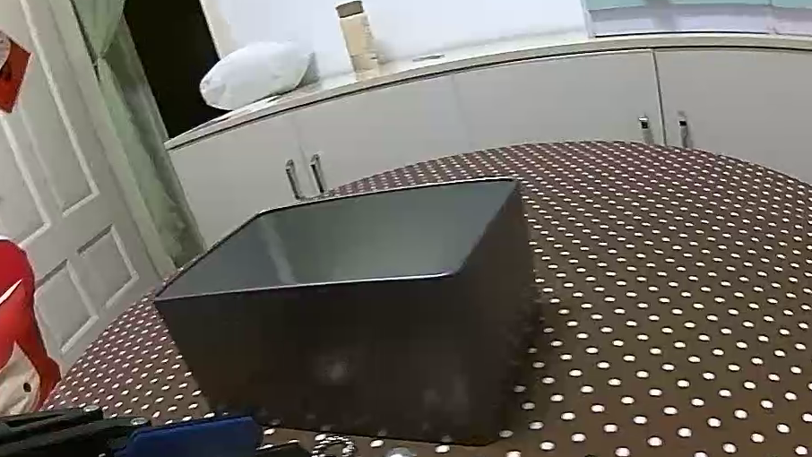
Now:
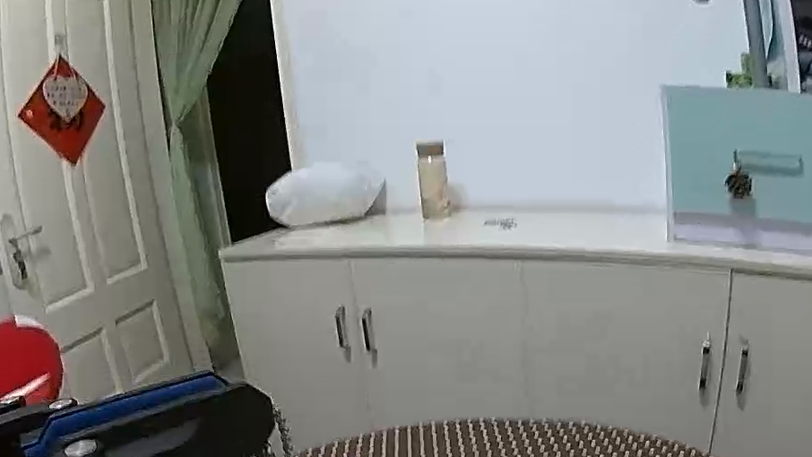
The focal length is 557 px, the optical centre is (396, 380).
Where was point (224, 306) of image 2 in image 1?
[180, 210]
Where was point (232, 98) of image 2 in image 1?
[151, 23]
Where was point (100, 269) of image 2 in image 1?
[54, 204]
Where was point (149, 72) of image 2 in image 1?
[65, 13]
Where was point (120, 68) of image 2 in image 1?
[37, 16]
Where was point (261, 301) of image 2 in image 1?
[213, 176]
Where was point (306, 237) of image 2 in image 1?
[244, 110]
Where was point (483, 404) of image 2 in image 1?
hidden
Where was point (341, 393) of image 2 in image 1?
hidden
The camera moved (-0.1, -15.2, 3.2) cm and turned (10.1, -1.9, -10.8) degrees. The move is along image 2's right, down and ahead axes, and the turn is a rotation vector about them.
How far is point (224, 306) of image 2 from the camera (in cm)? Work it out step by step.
In image 1: (180, 210)
Lens distortion: too large to triangulate
Estimated depth ≈ 249.7 cm
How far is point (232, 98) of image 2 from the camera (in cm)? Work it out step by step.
In image 1: (151, 23)
Lens distortion: too large to triangulate
Estimated depth ≈ 210.6 cm
